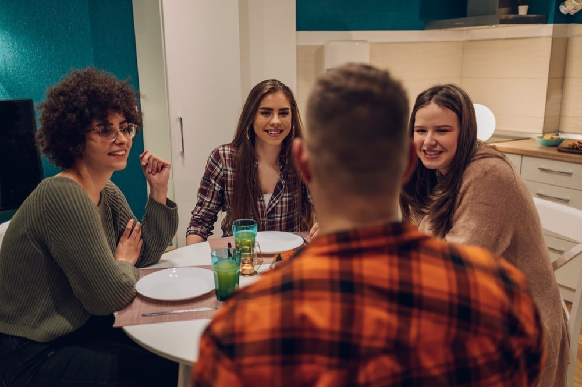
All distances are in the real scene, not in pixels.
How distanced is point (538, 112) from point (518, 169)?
65cm

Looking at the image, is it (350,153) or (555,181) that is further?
(555,181)

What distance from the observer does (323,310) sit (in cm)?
62

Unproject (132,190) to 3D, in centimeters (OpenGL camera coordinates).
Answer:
(-118, 2, -386)

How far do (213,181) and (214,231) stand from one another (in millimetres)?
1284

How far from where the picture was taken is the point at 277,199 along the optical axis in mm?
2307

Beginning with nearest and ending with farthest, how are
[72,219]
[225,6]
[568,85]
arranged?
1. [72,219]
2. [225,6]
3. [568,85]

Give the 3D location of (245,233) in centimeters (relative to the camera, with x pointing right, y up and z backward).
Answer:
(-15, -13, -172)

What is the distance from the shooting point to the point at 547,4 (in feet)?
12.1

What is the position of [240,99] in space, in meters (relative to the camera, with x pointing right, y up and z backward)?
(-0.32, 0.60, -3.30)

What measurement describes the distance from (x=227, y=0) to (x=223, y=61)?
357 mm

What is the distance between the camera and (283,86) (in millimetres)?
2385

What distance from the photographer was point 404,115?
0.68 metres

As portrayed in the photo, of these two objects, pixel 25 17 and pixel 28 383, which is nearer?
pixel 28 383

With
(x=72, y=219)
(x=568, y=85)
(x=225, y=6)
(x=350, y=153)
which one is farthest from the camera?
(x=568, y=85)

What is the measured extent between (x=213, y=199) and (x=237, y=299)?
67.9 inches

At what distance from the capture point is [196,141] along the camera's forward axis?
3.29m

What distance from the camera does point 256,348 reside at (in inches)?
24.7

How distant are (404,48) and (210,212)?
8.09 feet

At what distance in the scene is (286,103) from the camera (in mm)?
2373

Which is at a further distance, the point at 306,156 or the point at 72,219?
the point at 72,219

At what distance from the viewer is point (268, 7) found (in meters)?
3.41

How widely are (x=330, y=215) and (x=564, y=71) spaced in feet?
12.4
